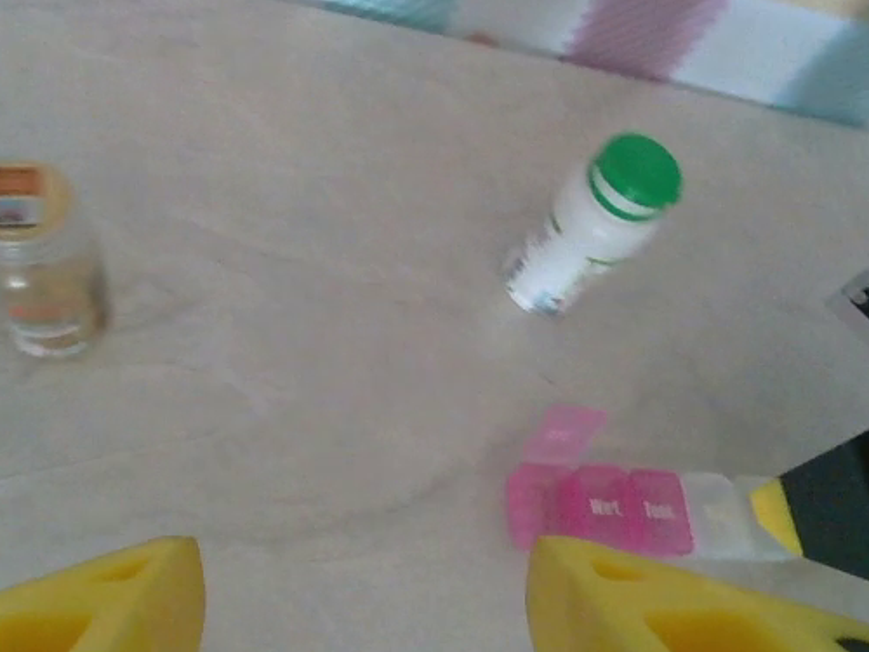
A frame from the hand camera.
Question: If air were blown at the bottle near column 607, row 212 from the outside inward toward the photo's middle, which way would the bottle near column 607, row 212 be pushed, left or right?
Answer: Left

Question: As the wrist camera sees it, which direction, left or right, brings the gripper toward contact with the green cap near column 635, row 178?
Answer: Right

